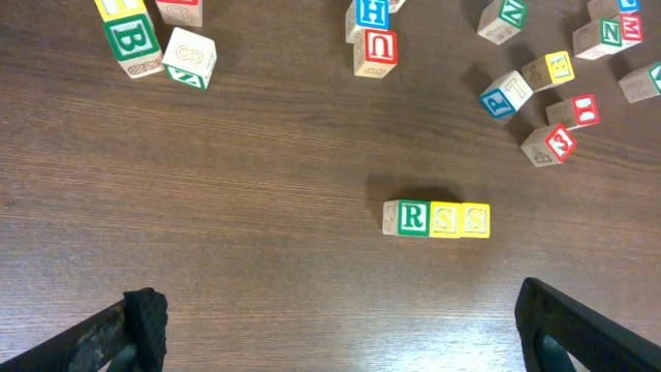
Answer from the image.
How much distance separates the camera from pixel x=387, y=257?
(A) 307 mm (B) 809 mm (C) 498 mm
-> (A)
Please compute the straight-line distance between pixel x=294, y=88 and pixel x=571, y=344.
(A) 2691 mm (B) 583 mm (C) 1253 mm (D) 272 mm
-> (D)
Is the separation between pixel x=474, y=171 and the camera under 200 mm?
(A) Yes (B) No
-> (B)
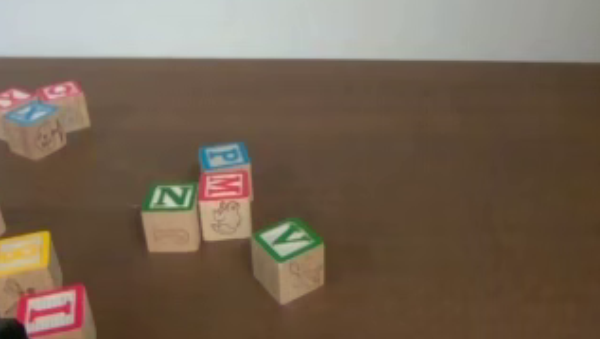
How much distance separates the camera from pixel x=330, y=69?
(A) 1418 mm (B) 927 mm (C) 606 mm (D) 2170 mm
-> (C)
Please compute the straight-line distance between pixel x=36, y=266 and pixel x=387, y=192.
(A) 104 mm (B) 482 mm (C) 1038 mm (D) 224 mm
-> (D)
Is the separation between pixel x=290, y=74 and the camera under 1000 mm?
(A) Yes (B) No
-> (A)
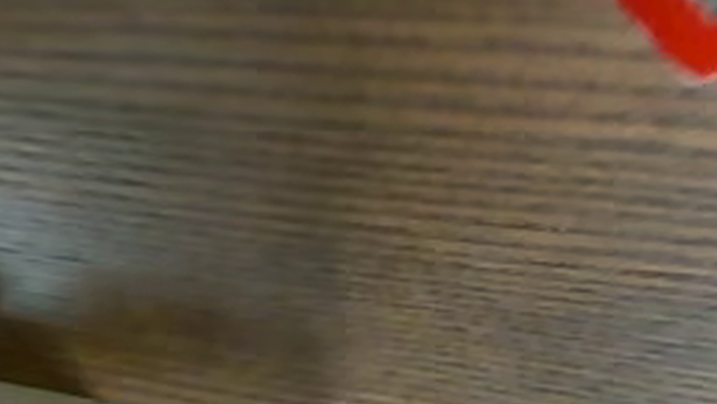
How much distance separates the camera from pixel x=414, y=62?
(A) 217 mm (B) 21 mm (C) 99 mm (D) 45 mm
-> (C)
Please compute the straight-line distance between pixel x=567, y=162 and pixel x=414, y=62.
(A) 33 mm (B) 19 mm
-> (B)
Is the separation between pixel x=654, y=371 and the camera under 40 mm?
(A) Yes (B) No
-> (B)
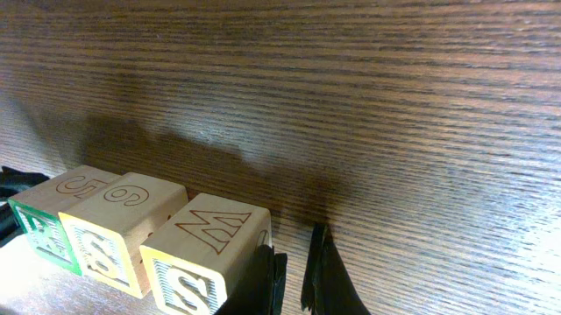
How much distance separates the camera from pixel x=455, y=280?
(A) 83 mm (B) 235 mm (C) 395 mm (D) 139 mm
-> (A)
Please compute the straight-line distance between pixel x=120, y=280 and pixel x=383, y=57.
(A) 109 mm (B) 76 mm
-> (A)
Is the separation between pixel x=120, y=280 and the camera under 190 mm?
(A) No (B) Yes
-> (B)
